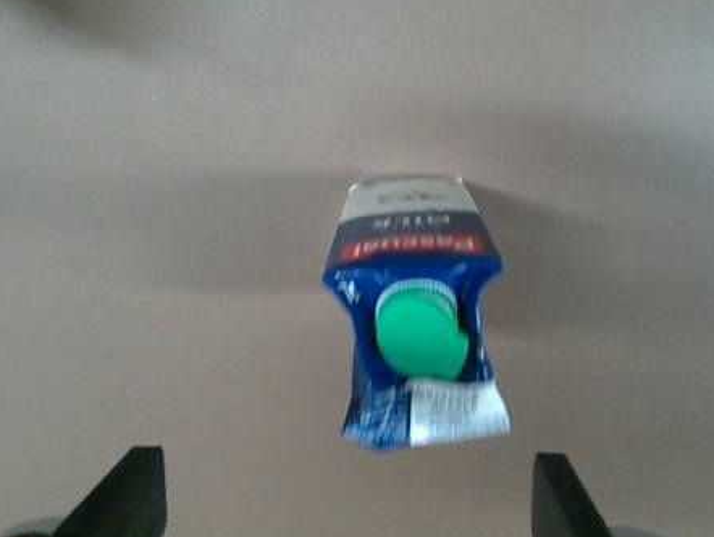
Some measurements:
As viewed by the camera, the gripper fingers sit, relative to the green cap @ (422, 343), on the left.
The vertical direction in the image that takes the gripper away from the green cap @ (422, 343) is down.
